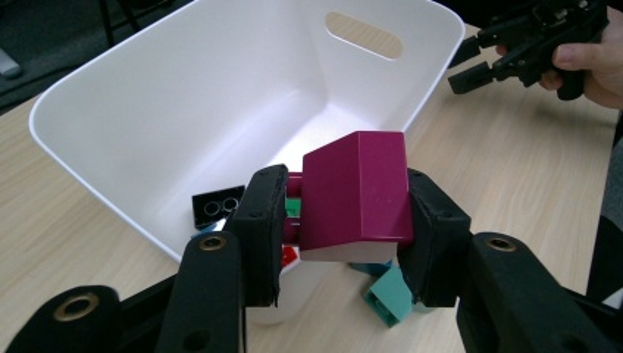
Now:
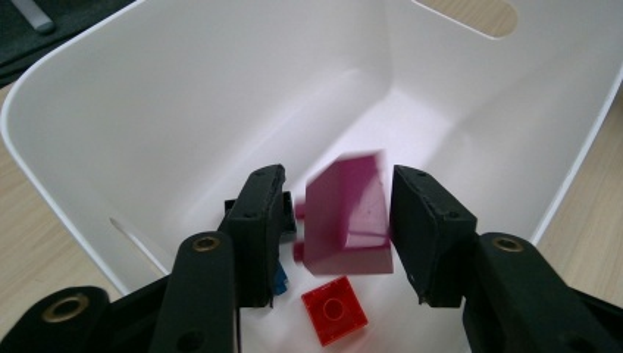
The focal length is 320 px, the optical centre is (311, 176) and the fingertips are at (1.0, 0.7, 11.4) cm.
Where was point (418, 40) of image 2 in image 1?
[341, 64]
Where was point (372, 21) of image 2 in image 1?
[305, 50]
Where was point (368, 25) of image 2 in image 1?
[303, 54]
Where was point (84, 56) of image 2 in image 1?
[84, 82]
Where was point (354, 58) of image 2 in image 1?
[296, 79]
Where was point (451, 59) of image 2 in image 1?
[366, 77]
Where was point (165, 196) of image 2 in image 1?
[144, 193]
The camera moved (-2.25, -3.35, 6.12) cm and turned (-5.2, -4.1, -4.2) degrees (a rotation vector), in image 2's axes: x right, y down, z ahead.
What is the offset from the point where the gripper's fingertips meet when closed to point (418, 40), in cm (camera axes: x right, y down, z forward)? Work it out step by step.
Match in image 1: (341, 64)
Lens distortion: small
Corrected for the turn = (341, 64) rotated by (5.2, 4.1, 4.2) degrees = (375, 32)
Disparity in x = 375 - 418 = -43 px
Pixels from centre = 375 - 311 = 64 px
Depth = (focal length · move right - pixels from centre · move ahead) / disparity = (320 · (-2.25) - 64 · 6.12) / (-43) = (-720 - 391.68) / (-43) = -1111.68 / (-43) = 25.9 cm
Right of the camera ≈ 8.7 cm
Down from the camera ≈ -11.1 cm
Offset = (right, down, depth) - fingertips = (8.7, -11.1, 25.9) - (1.0, 0.7, 11.4) = (7.7, -11.8, 14.5) cm
Is that point where the fingertips would close? no
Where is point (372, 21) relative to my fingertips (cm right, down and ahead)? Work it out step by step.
Match in image 1: (305, 50)
Lens distortion: small
Corrected for the turn = (305, 50) rotated by (5.2, 4.1, 4.2) degrees = (339, 16)
Disparity in x = 339 - 372 = -33 px
Pixels from centre = 339 - 311 = 28 px
Depth = (focal length · move right - pixels from centre · move ahead) / disparity = (320 · (-2.25) - 28 · 6.12) / (-33) = (-720 - 171.36) / (-33) = -891.36 / (-33) = 27.0 cm
Right of the camera = (x - centre x) · depth / focal length = (372 - 311) · 27.0 / 320 = 5.1 cm
Down from the camera = (y - centre y) · depth / focal length = (21 - 176) · 27.0 / 320 = -13.1 cm
Offset = (right, down, depth) - fingertips = (5.1, -13.1, 27.0) - (1.0, 0.7, 11.4) = (4.1, -13.8, 15.6) cm
Is that point where the fingertips would close? no
